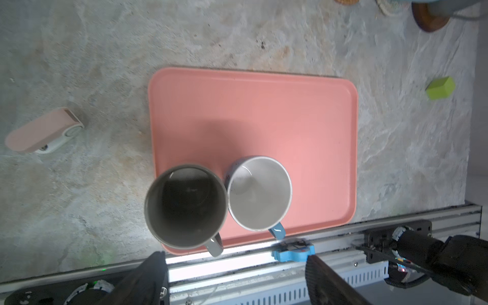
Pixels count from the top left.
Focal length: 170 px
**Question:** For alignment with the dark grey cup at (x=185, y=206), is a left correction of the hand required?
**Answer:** yes

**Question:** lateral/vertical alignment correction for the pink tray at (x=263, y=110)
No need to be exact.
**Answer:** 46 millimetres to the right, then 23 millimetres up

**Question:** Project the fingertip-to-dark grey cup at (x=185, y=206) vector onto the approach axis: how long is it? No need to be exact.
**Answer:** ~150 millimetres

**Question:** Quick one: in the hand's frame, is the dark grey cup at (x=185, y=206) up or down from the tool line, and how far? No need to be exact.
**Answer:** 98 millimetres down

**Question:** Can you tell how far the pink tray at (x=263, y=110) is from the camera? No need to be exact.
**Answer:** ~300 millimetres

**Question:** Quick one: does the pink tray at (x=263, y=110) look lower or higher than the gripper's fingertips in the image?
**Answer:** higher

